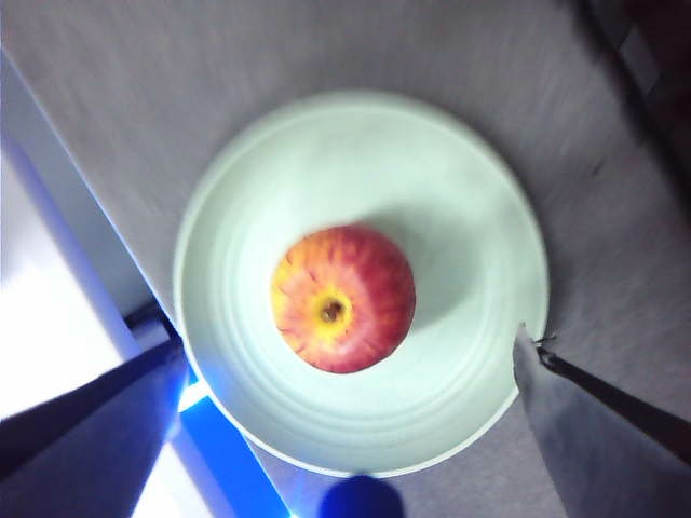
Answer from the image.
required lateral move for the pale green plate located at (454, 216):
Right
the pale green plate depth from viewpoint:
27.2cm
